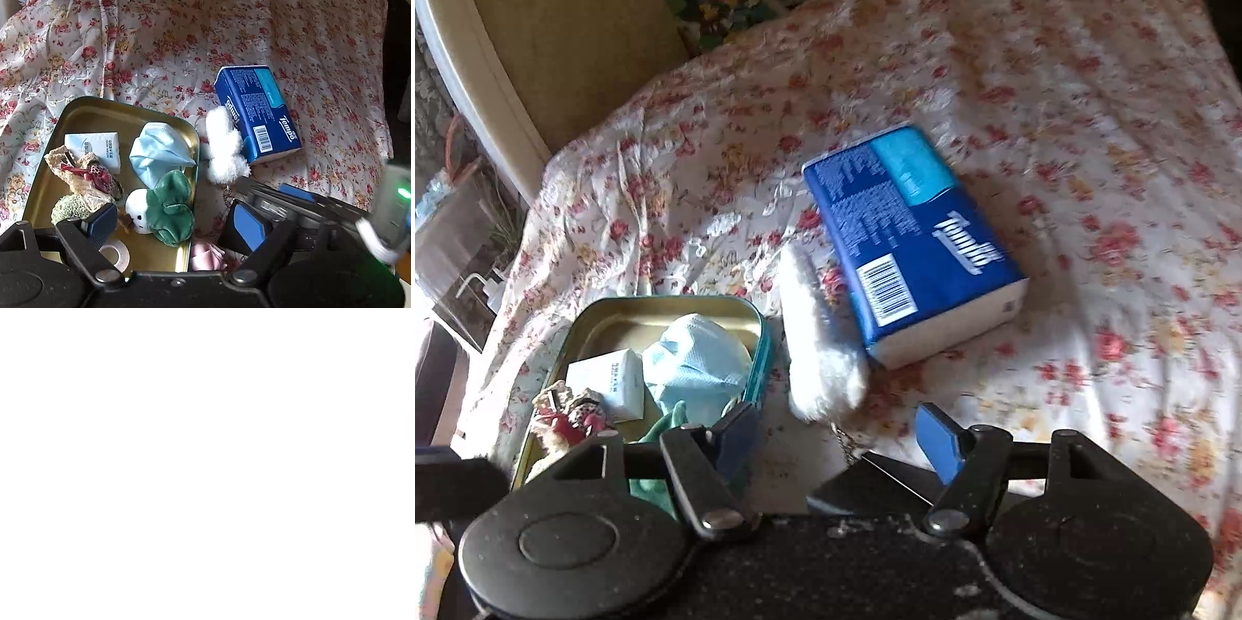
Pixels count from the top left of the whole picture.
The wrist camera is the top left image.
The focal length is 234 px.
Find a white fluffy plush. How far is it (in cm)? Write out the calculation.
Location: (222, 152)
Opposite edges: (212, 110), (231, 184)
Size in the image = sqrt((231 - 212)^2 + (184 - 110)^2) = 76 px
Actual size: about 11.0 cm
Distance = focal length * actual size / size in the image = 234 * 11.0 / 76 = 33.9 cm
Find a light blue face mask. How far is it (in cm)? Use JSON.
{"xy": [158, 152], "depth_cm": 29.7}
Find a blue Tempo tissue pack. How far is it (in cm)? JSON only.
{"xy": [259, 111], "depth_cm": 33.2}
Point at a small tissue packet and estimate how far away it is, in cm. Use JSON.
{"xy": [97, 149], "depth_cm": 28.7}
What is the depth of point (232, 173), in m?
0.31
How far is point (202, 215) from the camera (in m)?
0.33
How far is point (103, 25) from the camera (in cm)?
33.1
